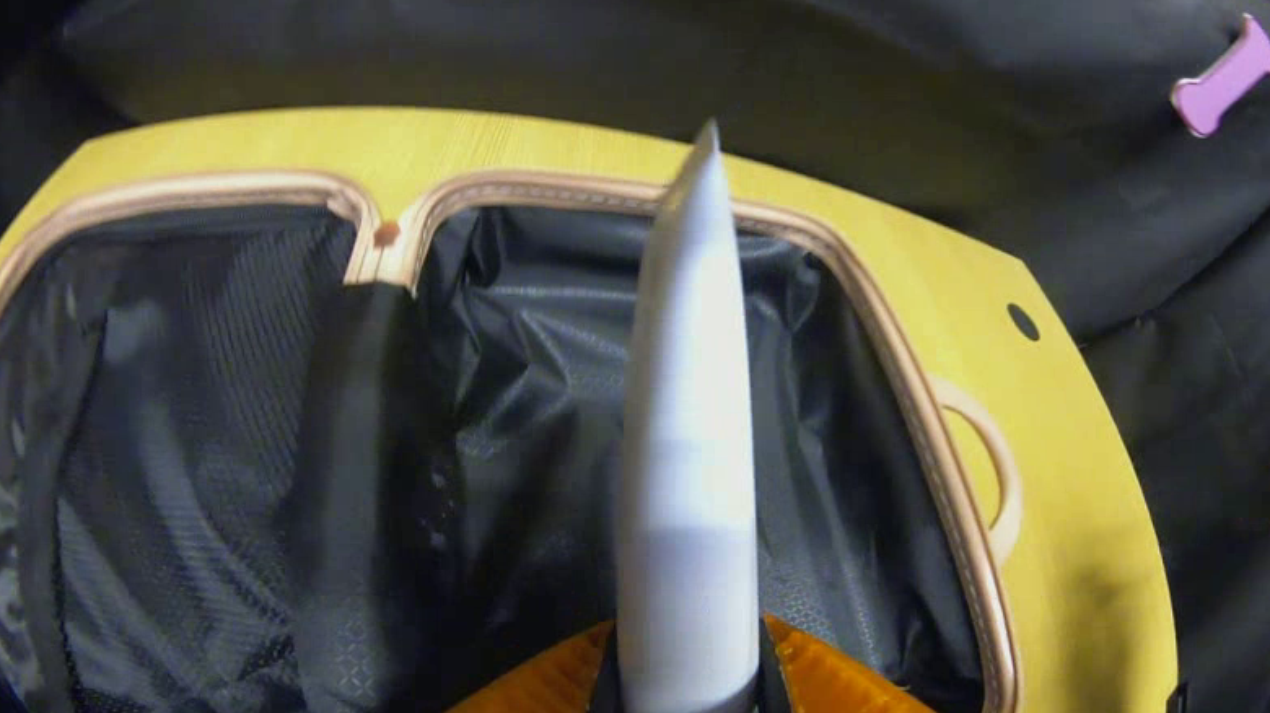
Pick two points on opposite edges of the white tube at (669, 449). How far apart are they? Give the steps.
Physical size ~ 3.0 cm
Endpoints: (621, 449), (753, 449)
Apparent size = 753 - 621 = 132 px
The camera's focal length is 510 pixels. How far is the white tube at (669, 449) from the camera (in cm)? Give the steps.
Distance = focal length * physical size / apparent size = 510 * 3.0 / 132 = 11.6 cm
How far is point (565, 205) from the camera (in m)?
0.212
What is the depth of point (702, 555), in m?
0.105
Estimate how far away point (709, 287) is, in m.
0.121
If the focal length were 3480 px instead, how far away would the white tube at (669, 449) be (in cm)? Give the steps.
Distance = focal length * physical size / apparent size = 3480 * 3.0 / 132 = 79.1 cm
